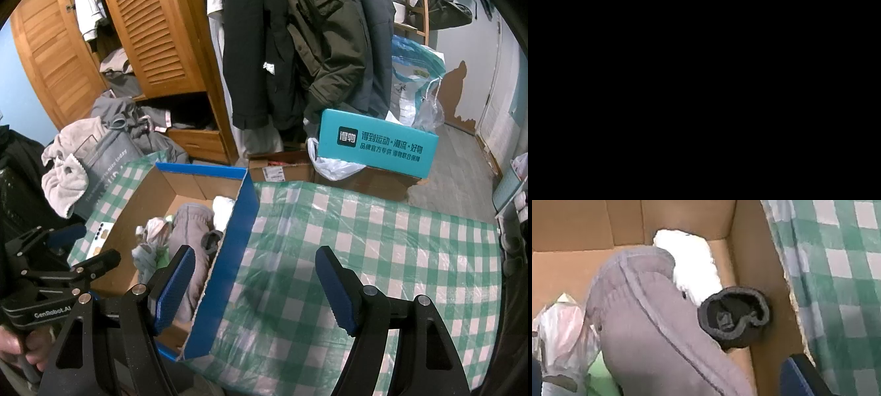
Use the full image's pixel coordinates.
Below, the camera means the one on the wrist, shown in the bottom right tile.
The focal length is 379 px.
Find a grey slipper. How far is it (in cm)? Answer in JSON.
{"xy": [679, 371], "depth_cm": 25.9}
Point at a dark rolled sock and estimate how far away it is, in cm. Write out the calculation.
Location: (735, 317)
Opposite edges: (711, 338), (760, 290)
Size in the image = sqrt((760 - 711)^2 + (338 - 290)^2) = 69 px
Actual size ≈ 5.0 cm
Distance from the camera = focal length * actual size / size in the image = 379 * 5.0 / 69 = 27.5 cm
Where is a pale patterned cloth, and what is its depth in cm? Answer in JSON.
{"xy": [562, 353], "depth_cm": 26.9}
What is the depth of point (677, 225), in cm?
37.7
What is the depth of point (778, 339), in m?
0.263
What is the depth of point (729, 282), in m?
0.377
